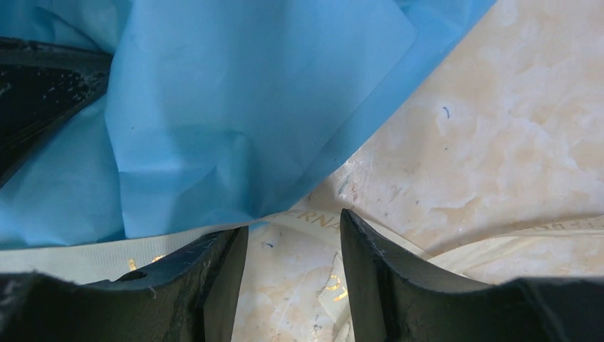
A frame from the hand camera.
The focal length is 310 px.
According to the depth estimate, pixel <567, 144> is 0.166 meters from the camera.
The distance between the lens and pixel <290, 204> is 0.144 meters.
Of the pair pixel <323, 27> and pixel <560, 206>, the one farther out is pixel <560, 206>.
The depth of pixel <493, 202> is 0.171 meters.
